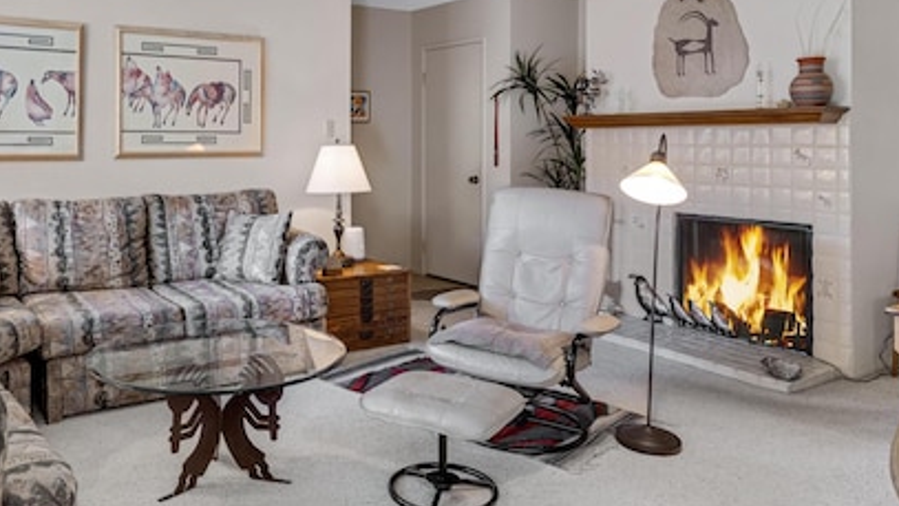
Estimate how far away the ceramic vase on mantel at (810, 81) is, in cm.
402.3
